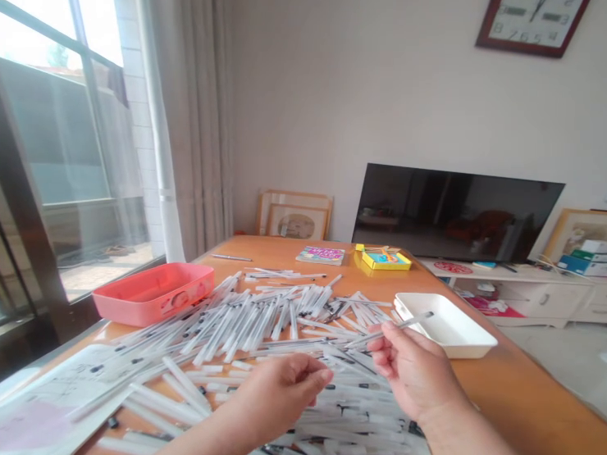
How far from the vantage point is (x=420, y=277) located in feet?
2.788

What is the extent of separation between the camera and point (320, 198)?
179.8cm

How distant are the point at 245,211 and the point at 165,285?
130.9cm

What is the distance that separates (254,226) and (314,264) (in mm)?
1179

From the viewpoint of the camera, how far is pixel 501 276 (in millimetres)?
1642

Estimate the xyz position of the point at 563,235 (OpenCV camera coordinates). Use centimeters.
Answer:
(215.9, 8.6, 196.5)

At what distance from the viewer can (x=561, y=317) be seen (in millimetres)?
1733

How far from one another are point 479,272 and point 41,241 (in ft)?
7.010

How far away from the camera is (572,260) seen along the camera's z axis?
1.865 meters

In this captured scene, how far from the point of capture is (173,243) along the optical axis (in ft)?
4.201

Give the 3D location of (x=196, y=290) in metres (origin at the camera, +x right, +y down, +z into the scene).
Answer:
(-0.230, 0.184, 0.581)

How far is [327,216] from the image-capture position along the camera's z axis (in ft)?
6.070

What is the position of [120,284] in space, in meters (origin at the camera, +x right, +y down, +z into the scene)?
(-0.377, 0.159, 0.573)

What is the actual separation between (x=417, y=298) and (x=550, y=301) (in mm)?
1945

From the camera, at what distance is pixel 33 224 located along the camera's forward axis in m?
0.793

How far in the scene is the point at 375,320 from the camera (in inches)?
21.16
